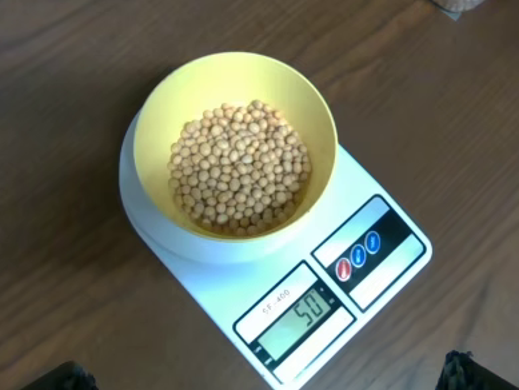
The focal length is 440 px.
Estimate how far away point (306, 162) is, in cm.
29.0
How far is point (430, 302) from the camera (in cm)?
31.8
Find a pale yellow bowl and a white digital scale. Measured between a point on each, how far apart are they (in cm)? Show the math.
Pale yellow bowl: pixel (235, 78), depth: about 28.1 cm
White digital scale: pixel (288, 301), depth: about 29.6 cm
Difference across the image: about 15.1 cm
Depth difference = 29.6 - 28.1 = 1.5 cm
Distance = sqrt(difference across the image^2 + depth difference^2) = sqrt(15.1^2 + 1.5^2) = 15.2 cm
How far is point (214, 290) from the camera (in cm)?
29.2
